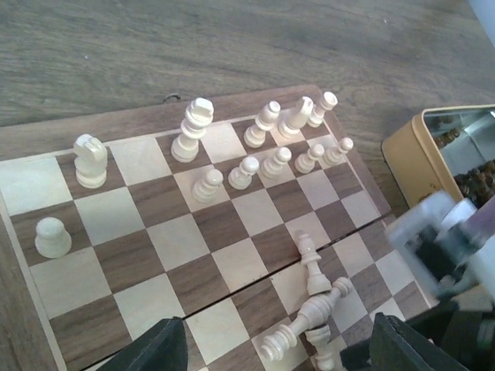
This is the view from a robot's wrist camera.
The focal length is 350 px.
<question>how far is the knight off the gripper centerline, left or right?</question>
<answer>Left 9.9 cm</answer>
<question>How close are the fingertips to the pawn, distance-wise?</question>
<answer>13.1 cm</answer>
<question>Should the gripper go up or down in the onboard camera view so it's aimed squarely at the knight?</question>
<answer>Up</answer>
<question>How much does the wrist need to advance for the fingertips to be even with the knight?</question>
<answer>10.4 cm</answer>
